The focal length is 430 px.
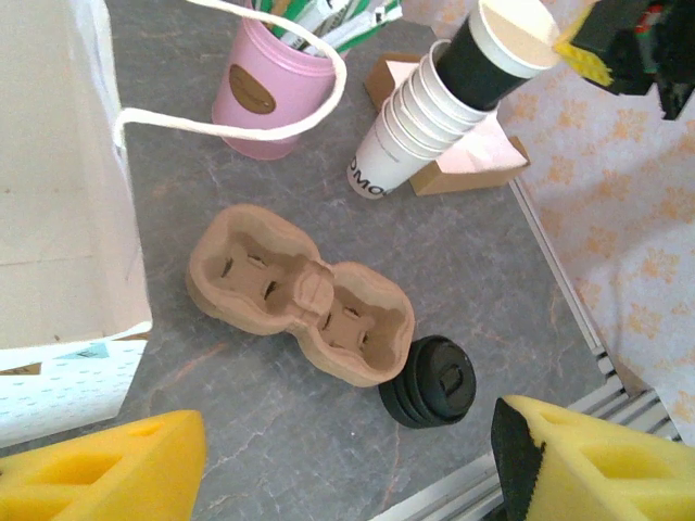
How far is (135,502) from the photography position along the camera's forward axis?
6.6 centimetres

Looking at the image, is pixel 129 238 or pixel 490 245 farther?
pixel 490 245

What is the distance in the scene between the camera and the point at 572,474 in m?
0.06

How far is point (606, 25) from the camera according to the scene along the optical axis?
1.026ft

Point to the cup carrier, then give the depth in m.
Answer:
(299, 295), 0.377 m

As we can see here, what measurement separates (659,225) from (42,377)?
0.77 meters

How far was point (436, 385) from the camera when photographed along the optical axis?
401 mm

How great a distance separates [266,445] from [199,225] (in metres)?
0.22

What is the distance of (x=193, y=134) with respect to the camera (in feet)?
1.55

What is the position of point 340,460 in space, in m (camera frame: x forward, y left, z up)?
(0.403, 0.002, -0.189)

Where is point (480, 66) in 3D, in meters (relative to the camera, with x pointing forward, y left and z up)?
(0.360, -0.117, 0.165)

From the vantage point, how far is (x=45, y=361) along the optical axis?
0.436ft

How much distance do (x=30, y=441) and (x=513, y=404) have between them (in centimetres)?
35.4

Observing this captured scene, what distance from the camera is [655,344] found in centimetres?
66.8

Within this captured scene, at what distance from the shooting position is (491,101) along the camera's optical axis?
39.1cm

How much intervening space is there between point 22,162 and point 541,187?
77.7 cm

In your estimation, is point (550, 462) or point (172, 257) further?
point (172, 257)

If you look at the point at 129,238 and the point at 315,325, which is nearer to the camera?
the point at 129,238
